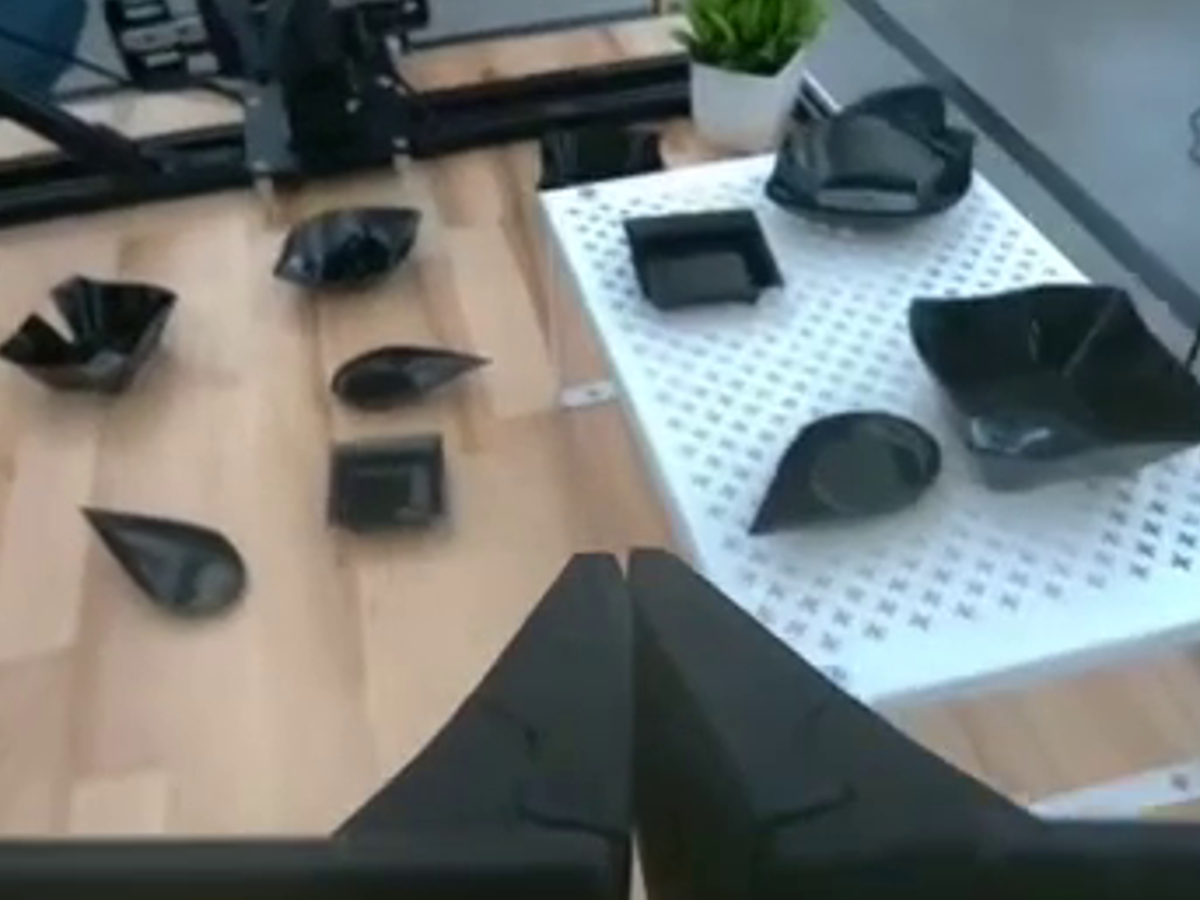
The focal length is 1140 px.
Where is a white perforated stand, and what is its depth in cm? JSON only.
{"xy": [963, 597], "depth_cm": 38.0}
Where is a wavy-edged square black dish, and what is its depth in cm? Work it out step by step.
Pixel: (1079, 400)
Opposite edges: (950, 396), (1183, 370)
Span in the image = sqrt((1183 - 950)^2 + (396 - 370)^2) = 234 px
Real span ≈ 7.9 cm
Distance = focal length * real span / span in the image = 1140 * 7.9 / 234 = 38.5 cm
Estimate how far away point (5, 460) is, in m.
0.66
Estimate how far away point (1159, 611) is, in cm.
37.2
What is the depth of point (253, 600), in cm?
57.2
